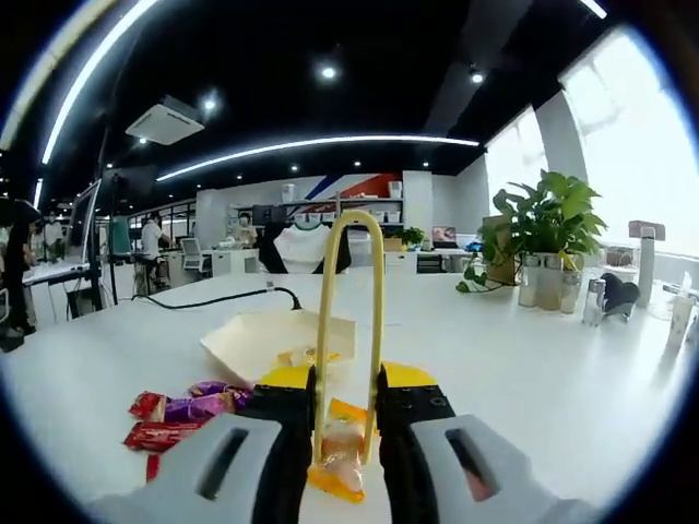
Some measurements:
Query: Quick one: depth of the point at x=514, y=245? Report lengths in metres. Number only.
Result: 0.490
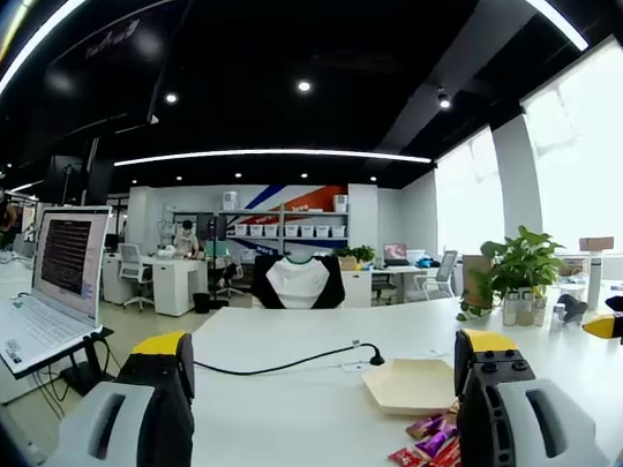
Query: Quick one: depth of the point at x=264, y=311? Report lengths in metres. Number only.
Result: 1.029
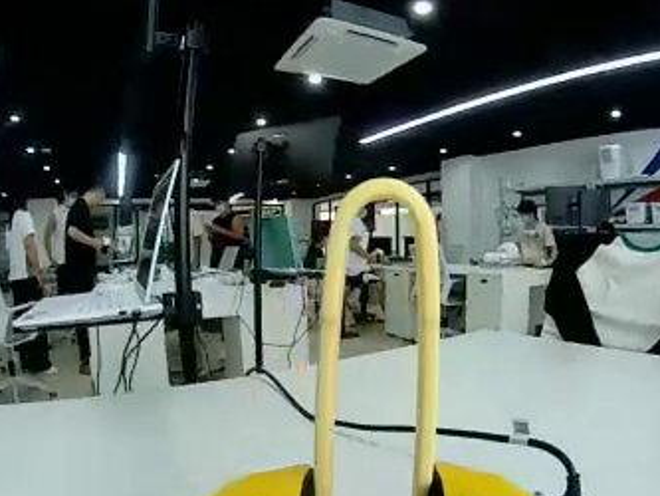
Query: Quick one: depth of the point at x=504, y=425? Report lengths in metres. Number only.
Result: 0.416
